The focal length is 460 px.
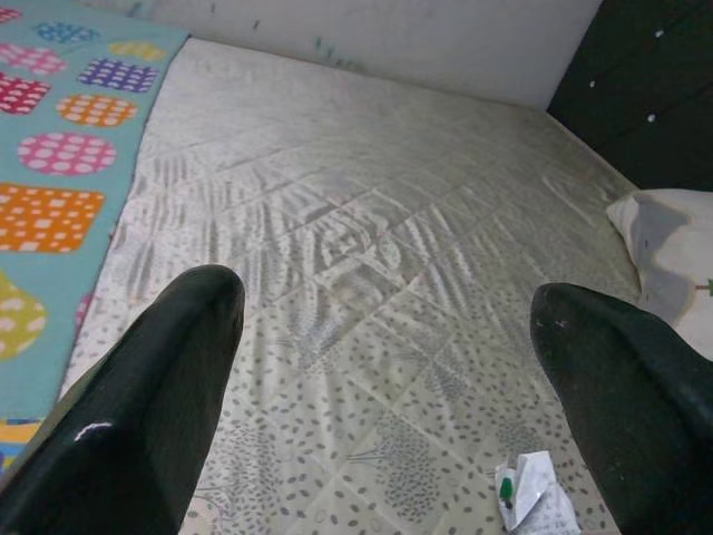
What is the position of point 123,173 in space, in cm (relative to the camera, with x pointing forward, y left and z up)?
(68.6, 36.5, 14.6)

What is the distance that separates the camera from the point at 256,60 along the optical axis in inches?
47.92

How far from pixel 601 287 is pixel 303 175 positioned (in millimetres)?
567

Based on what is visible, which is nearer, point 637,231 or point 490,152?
point 637,231

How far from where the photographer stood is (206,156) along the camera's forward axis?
2.571ft

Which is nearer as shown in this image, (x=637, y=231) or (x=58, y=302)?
(x=58, y=302)

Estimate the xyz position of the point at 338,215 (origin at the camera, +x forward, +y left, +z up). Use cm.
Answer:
(75.1, 4.0, 8.8)

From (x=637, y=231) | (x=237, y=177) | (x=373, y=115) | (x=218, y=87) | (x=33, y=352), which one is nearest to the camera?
(x=33, y=352)

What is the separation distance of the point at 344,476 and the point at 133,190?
0.507 metres

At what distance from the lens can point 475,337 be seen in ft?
2.005

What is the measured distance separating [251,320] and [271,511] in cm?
21.6

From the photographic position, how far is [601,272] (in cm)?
84.5

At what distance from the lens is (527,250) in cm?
83.0

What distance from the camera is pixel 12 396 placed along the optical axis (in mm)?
397

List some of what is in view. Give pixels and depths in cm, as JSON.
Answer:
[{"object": "wrapper", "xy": [533, 501], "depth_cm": 40.8}]

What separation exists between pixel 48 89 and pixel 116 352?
96.5cm

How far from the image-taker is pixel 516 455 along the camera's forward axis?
48.5 cm

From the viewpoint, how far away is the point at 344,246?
69.1 cm
